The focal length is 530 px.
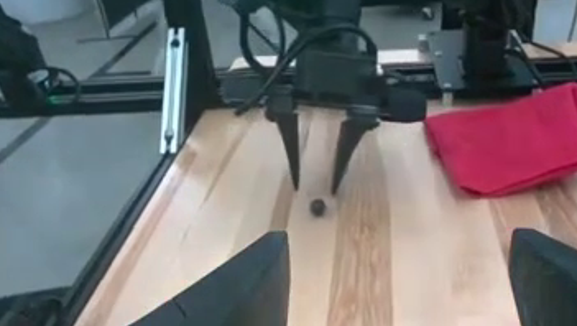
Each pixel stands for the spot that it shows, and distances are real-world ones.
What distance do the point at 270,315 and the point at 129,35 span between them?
159.03 inches

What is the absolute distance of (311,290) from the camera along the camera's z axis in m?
0.41

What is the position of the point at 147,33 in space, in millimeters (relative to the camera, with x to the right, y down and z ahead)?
(-976, -906, 3865)

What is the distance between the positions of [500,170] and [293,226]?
200mm

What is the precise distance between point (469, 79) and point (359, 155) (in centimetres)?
18.7

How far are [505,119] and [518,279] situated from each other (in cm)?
48.5

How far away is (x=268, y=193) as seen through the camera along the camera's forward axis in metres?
0.53

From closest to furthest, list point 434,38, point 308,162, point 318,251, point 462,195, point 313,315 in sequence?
1. point 313,315
2. point 318,251
3. point 462,195
4. point 308,162
5. point 434,38

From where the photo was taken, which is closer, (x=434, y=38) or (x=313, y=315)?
(x=313, y=315)

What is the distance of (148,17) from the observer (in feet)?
13.64

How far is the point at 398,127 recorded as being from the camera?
1.977 ft

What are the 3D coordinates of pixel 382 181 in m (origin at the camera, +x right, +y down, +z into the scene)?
(0.093, 0.018, 0.515)

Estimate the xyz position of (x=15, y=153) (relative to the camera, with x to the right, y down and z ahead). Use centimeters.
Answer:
(-123.6, -4.2, 258.8)

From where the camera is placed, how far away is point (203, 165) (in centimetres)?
58.5

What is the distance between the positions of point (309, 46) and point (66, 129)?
101.31 inches

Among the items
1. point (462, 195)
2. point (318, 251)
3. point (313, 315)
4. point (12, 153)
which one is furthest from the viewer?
point (12, 153)

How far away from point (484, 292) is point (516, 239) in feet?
1.00

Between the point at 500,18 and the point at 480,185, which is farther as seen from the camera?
the point at 500,18

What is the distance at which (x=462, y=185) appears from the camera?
473 mm

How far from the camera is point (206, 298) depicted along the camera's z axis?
76mm

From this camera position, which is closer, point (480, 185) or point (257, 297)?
point (257, 297)

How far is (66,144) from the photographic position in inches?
103.38

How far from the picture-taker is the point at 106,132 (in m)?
2.68
